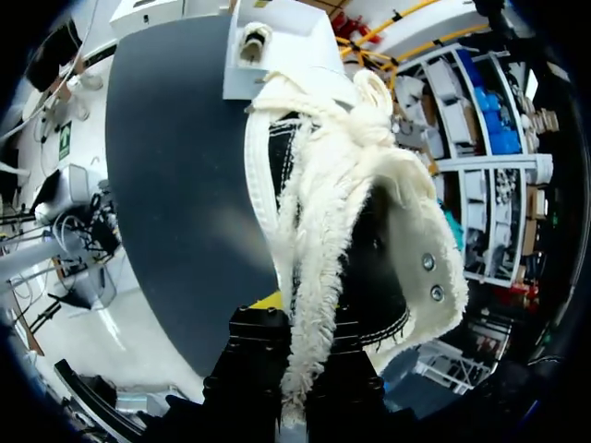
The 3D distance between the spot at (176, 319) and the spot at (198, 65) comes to 69.6 cm.
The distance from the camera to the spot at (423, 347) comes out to 227.0 cm.
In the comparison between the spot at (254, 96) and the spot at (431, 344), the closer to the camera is the spot at (254, 96).
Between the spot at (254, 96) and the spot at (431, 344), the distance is 390.7 cm.
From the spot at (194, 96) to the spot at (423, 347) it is 399.0 cm.
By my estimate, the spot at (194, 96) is 38.1 cm from the camera.
